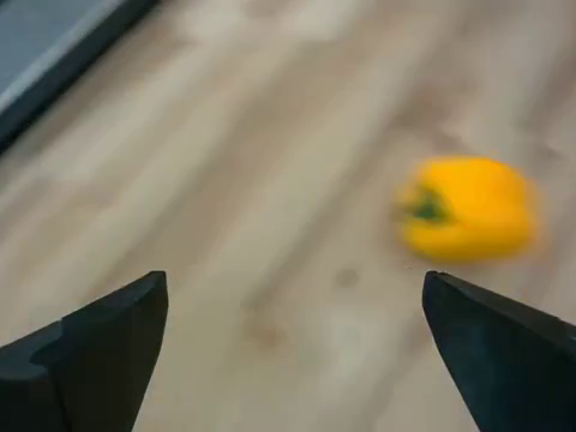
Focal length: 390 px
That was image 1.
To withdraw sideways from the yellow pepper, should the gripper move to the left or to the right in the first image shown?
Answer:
left
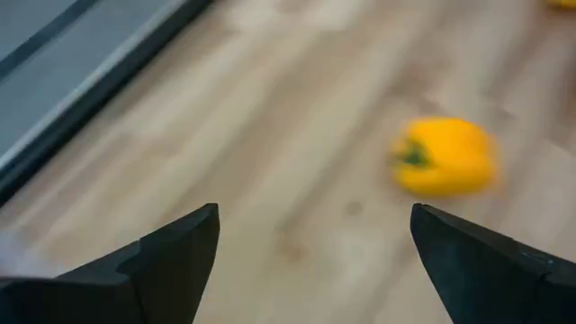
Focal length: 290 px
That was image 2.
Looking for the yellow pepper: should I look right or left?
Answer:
right
